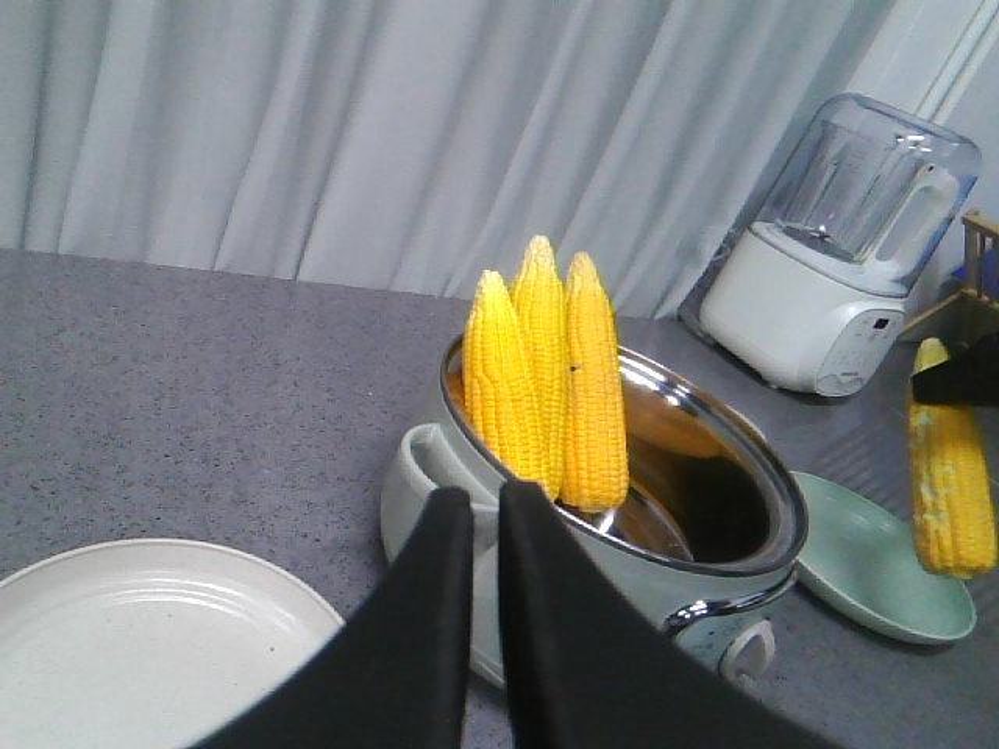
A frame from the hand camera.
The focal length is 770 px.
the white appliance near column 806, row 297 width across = 0.213 m
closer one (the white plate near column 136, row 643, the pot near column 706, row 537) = The white plate
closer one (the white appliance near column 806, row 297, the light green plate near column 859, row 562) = The light green plate
